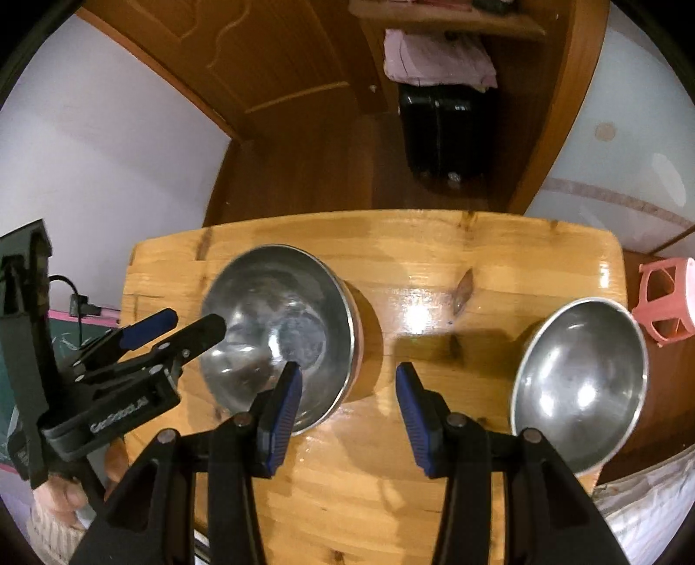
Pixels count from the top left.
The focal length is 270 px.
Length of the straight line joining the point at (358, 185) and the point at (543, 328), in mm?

979 millimetres

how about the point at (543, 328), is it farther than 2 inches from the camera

yes

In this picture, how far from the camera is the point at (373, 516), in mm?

174 millimetres

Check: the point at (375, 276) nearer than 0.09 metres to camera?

no

